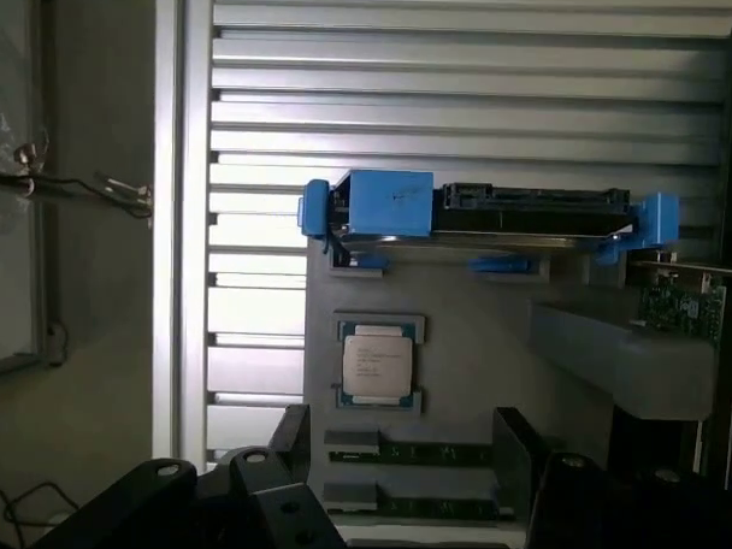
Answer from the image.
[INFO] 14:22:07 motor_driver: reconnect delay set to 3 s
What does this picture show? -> A black gripper is positioned over a grey holder with computer parts in it, including a CPU, RAM sticks and a drive with blue plastic parts, on a ridged metal surface.
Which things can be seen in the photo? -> CPU, RAM sticks, drive with blue plastic parts, grey holder, gripper fingers, ridged metal surface
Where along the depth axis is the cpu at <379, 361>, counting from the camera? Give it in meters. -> 0.291 m
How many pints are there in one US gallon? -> There are 8 pints in one US gallon.
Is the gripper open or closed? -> The gripper is open.
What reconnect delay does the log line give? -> The reconnect delay is 3 s.
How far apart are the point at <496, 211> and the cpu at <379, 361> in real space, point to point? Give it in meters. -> 0.159 m
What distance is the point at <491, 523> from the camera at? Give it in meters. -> 0.289 m
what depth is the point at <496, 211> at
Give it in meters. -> 0.153 m
